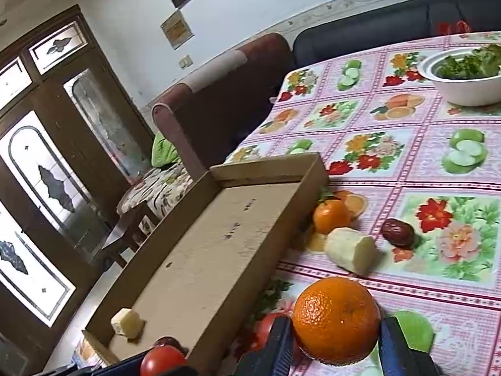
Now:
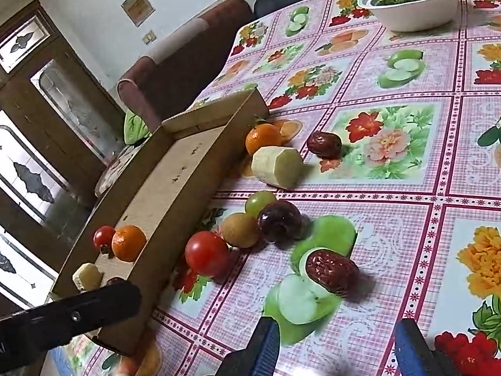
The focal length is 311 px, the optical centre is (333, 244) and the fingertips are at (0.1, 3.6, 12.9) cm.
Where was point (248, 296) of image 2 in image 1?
out of view
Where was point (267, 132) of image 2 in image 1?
[338, 211]
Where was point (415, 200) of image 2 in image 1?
[488, 305]
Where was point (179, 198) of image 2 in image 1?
[247, 269]
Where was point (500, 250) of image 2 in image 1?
out of view
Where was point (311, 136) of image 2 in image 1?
[385, 222]
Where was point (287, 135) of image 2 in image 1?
[353, 211]
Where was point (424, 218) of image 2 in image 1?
[496, 324]
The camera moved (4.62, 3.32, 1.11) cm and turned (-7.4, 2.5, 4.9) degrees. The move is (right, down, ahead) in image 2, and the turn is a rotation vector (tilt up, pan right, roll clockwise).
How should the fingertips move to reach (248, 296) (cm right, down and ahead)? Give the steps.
Same point in image 1: out of view, so can't triangulate
Depth by eye: about 18.8 cm
Right of the camera: about -5.4 cm
Down from the camera: about 3.2 cm
Offset = (right, down, depth) - fingertips = (-5.4, 3.2, 18.8) - (0.1, 3.6, 12.9) = (-5.5, -0.4, 5.9) cm
Would the fingertips close on that exact spot? no
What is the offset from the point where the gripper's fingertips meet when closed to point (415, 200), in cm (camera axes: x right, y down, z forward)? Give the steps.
Same point in image 1: (488, 305)
Lens distortion: too large to triangulate
Depth by eye: about 17.9 cm
Right of the camera: about 4.9 cm
Down from the camera: about -2.7 cm
Offset = (right, down, depth) - fingertips = (4.9, -2.7, 17.9) - (0.1, 3.6, 12.9) = (4.8, -6.3, 5.0) cm
Would the fingertips close on that exact spot? no
